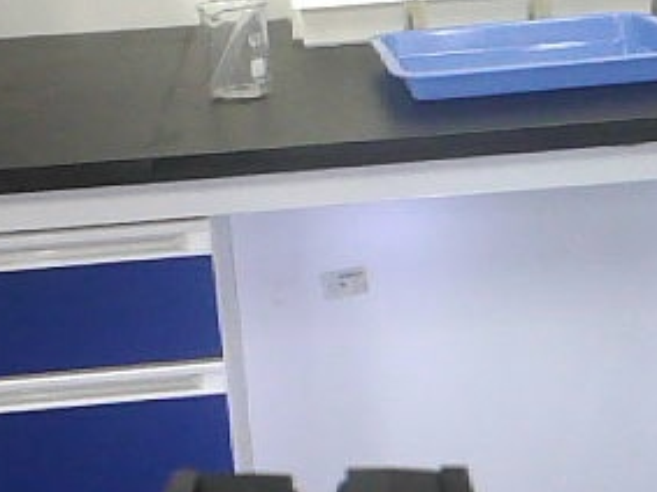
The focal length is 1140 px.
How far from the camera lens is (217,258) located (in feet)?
3.632

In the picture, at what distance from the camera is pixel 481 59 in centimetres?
131.8

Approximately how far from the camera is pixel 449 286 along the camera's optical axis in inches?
58.18

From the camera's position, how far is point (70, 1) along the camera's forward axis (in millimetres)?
1697

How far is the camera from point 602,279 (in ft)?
4.877

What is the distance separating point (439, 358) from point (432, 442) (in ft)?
0.409

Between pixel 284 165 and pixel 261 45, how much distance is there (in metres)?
0.214

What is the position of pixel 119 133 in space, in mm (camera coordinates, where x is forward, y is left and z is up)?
(1110, 202, 109)

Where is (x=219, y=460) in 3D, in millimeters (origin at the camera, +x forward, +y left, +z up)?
(1143, 109, -215)

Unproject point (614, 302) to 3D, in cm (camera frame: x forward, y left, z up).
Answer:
(149.8, -37.2, -7.5)

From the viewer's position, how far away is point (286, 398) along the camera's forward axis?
151.9cm

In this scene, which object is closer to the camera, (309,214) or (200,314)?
(200,314)

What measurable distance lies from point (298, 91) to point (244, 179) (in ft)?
0.733

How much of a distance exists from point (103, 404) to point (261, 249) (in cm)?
39.0

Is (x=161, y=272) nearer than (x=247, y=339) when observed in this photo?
Yes

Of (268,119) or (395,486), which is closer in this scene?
(395,486)

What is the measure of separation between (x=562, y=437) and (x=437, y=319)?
0.250 meters

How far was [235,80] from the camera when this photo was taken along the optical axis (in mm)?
1200

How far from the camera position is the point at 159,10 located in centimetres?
170.7

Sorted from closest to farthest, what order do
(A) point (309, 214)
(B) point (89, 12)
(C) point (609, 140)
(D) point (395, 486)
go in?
1. (D) point (395, 486)
2. (C) point (609, 140)
3. (A) point (309, 214)
4. (B) point (89, 12)

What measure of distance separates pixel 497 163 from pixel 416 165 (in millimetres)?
74

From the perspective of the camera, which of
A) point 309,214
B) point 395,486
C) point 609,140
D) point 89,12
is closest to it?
point 395,486

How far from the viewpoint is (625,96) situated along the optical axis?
110.3 cm
